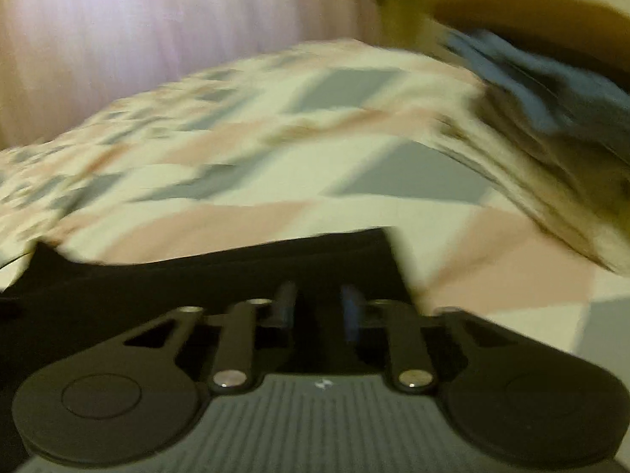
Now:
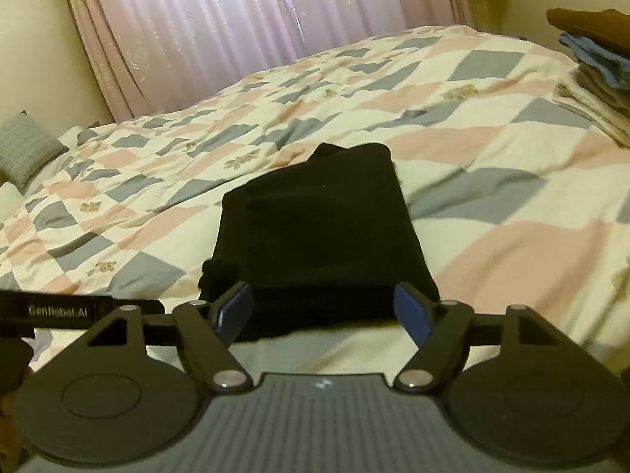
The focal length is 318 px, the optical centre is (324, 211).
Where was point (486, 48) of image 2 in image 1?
[353, 65]
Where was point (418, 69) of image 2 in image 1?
[259, 98]
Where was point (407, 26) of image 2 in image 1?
[304, 43]
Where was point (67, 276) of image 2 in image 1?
out of view
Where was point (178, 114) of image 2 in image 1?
[43, 147]
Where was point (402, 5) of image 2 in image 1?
[301, 20]
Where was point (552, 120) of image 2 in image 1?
[412, 189]
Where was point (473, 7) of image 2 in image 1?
[381, 22]
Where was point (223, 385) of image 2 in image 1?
on the gripper
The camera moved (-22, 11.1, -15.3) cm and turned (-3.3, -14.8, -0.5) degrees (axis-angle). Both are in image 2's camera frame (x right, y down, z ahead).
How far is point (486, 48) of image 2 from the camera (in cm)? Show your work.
Match in image 1: (353, 65)
Lens distortion: too large to triangulate
Depth: about 64.8 cm
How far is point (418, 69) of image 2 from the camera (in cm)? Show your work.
Match in image 1: (259, 98)
Lens distortion: too large to triangulate
Depth: about 72.2 cm
